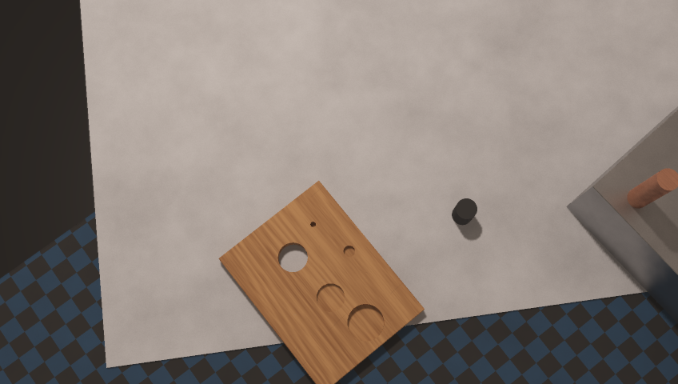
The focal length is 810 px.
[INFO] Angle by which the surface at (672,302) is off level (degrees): 90°
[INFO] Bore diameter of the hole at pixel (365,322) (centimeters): 3 centimetres
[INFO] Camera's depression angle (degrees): 77°
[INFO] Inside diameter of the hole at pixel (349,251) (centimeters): 1 centimetre
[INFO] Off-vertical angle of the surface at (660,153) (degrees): 90°
